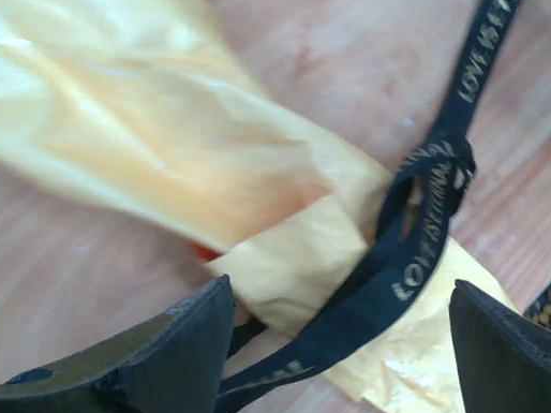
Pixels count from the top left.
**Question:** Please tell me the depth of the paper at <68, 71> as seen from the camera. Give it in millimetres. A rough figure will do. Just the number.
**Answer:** 170

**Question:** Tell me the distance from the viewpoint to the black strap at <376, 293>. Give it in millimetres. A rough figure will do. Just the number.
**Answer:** 195

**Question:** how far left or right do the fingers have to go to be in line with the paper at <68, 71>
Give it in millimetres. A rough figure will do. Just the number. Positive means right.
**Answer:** -102

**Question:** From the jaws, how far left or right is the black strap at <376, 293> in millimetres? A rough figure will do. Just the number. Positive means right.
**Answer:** 14

